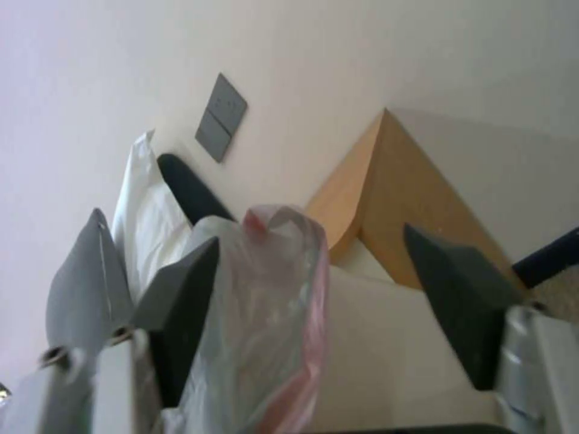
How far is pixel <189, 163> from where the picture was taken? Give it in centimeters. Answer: Close to 87.0 cm.
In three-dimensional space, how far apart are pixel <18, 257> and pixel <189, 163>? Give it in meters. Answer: Straight line: 1.032 m.
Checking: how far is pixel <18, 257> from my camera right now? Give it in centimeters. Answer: I'd estimate 129.0 cm.
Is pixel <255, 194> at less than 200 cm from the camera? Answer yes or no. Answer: yes
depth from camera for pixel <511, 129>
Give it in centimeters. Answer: 53.6 cm from the camera.
